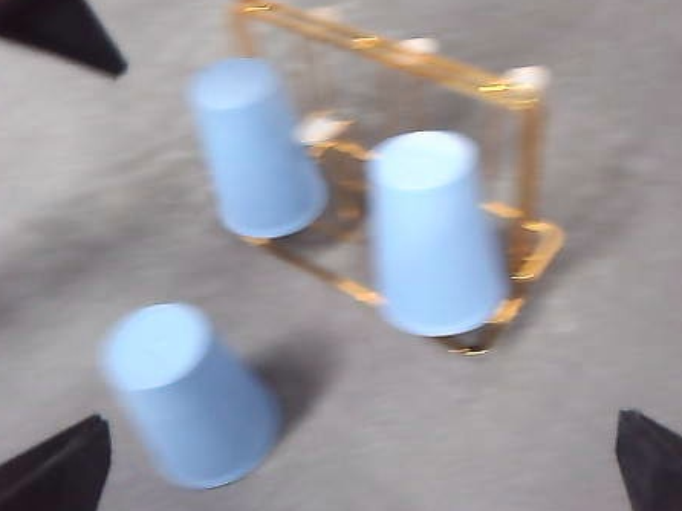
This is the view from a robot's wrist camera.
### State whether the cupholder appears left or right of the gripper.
right

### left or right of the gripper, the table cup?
left

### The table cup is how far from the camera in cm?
37.9 cm

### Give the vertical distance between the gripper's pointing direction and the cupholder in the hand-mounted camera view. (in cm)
up: 2.4 cm

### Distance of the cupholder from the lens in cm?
37.5 cm

